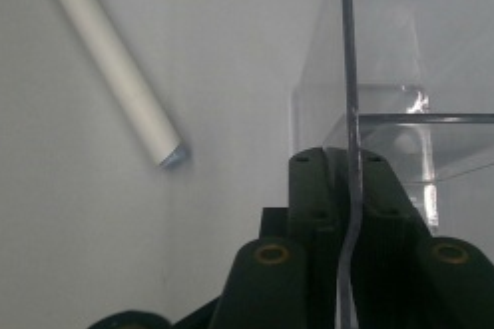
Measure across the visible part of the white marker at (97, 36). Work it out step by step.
Actual size ≈ 1.2 cm
Endpoints: (86, 44), (113, 28)
Apparent size = √((113 - 86)² + (44 - 28)²) = 31 px
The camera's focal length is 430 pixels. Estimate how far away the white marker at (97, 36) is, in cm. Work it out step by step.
Distance from the camera = focal length · actual size / apparent size = 430 · 1.2 / 31 = 16.6 cm
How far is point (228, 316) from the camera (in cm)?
5.9
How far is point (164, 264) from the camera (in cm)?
16.4
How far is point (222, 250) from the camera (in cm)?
16.8
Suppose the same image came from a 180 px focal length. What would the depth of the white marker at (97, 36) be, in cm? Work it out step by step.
Distance from the camera = focal length · actual size / apparent size = 180 · 1.2 / 31 = 7.0 cm
